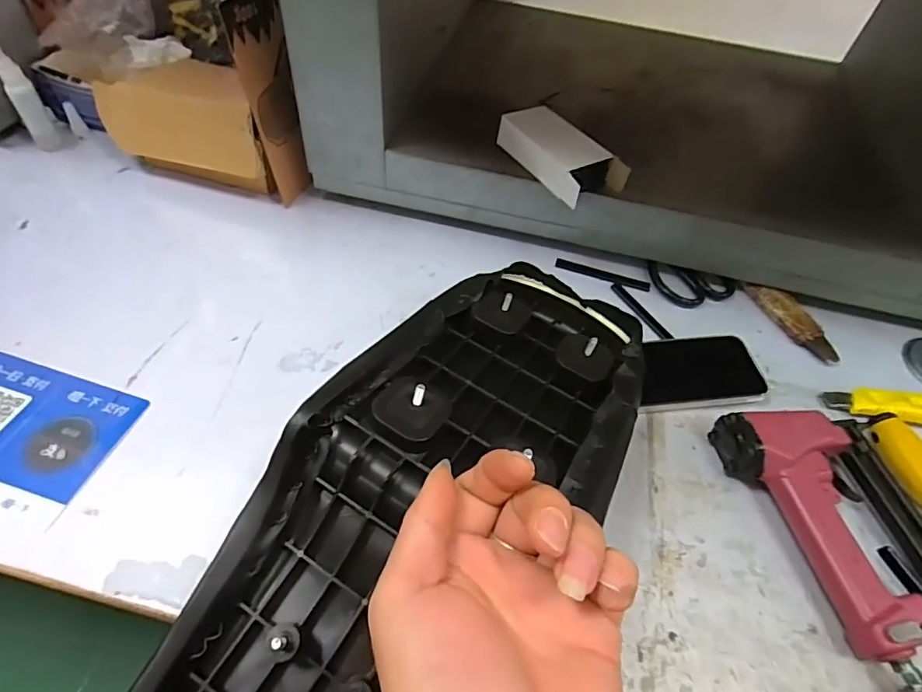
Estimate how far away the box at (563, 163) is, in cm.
54.8
